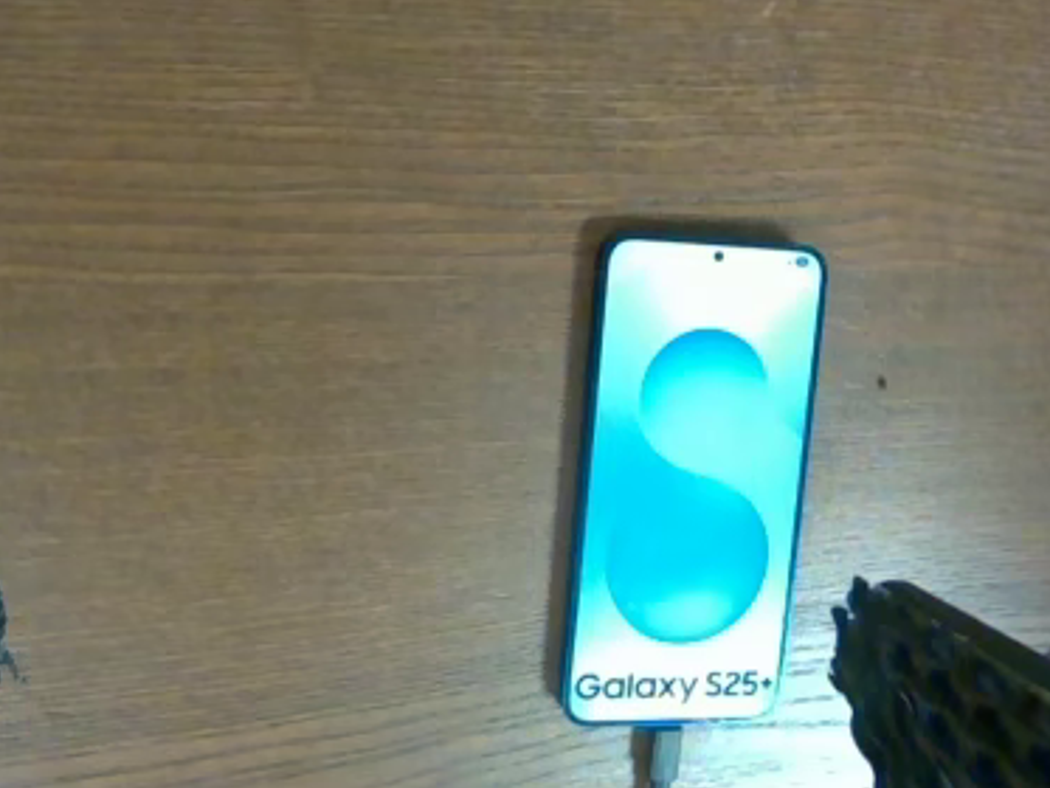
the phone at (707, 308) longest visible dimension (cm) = 15.7
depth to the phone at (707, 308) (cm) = 28.8
